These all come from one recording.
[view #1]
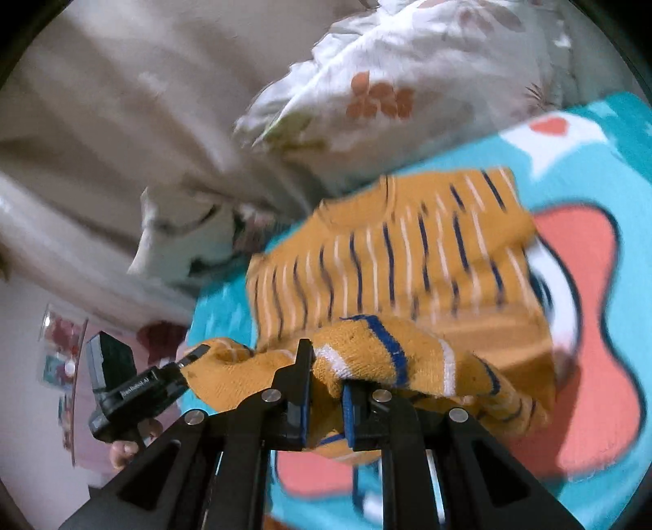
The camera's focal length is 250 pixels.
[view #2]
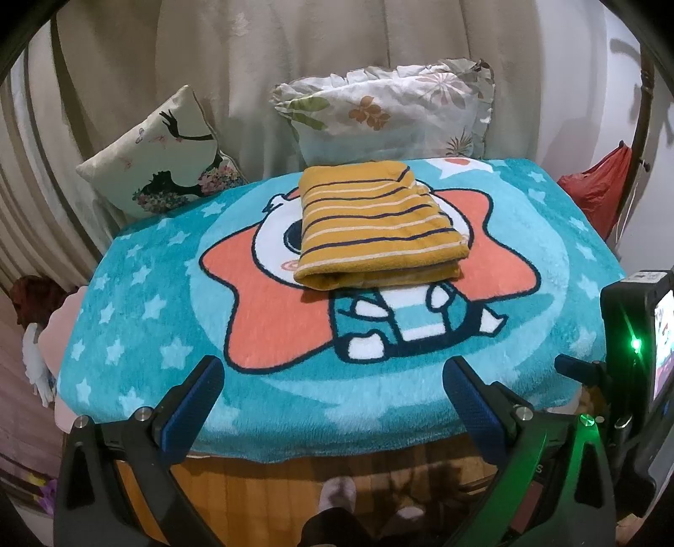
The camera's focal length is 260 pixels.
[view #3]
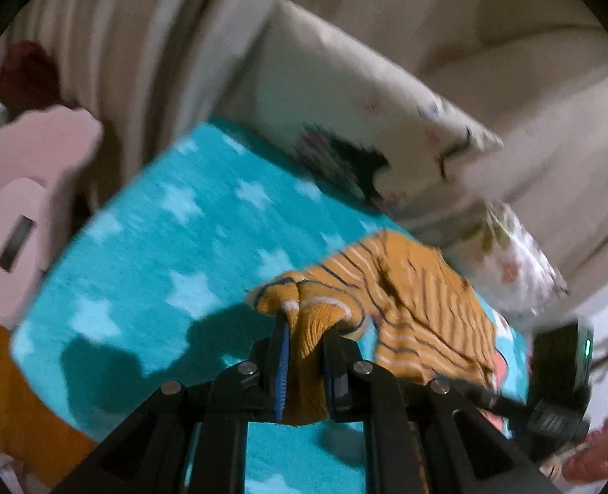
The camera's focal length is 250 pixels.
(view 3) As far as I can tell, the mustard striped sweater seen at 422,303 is 399 millimetres from the camera.
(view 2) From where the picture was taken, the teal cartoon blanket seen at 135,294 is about 386 millimetres away.
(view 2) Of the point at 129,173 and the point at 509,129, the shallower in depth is the point at 129,173.
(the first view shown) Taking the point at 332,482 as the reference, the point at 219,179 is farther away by 209 millimetres.
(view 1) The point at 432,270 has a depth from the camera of 223 millimetres.
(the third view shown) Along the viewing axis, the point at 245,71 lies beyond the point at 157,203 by 67 millimetres.
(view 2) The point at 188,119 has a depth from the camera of 368 millimetres.
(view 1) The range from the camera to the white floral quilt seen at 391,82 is 209 millimetres.
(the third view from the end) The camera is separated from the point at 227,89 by 266 millimetres.
